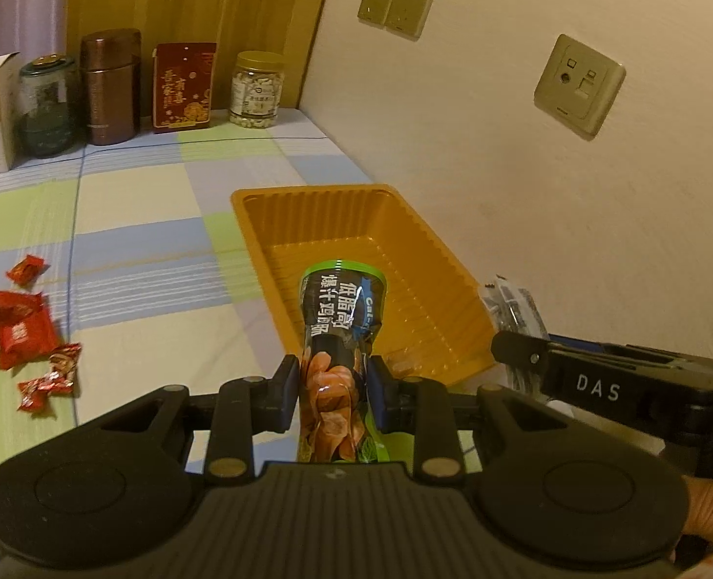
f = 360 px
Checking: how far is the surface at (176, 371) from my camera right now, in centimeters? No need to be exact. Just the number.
28
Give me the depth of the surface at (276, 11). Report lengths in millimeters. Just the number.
553
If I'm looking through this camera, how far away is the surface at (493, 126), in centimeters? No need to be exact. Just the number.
39
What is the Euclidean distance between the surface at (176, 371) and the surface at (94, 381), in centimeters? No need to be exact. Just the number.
8
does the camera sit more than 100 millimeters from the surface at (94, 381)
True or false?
True.
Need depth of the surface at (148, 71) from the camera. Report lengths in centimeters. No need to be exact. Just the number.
49
